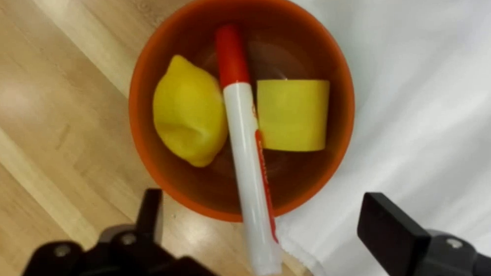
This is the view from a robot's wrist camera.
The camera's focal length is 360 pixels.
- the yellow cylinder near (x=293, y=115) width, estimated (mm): 36
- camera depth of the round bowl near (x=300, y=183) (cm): 21.1
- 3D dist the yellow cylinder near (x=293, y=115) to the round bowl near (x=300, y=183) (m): 0.046
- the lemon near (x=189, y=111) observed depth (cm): 19.8
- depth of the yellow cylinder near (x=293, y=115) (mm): 185
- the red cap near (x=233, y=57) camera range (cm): 19.9
